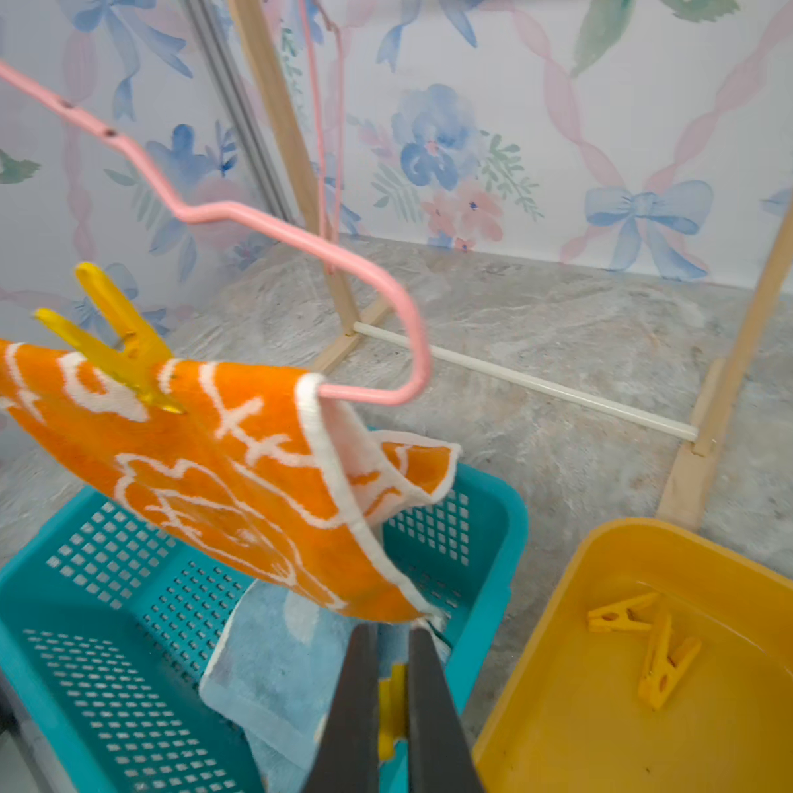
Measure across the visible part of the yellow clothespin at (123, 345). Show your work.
Real span ≈ 2.3 cm
Edge pixels: (102, 371), (145, 320)
Apparent span = √((145 - 102)² + (371 - 320)²) = 67 px
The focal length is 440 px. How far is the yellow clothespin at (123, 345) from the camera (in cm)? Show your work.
Distance = focal length · real span / apparent span = 440 · 2.3 / 67 = 15.1 cm
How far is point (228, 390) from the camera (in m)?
0.143
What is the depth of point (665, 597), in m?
0.333
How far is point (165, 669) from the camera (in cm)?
37.8
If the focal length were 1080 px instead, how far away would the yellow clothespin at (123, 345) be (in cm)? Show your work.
Distance = focal length · real span / apparent span = 1080 · 2.3 / 67 = 37.1 cm
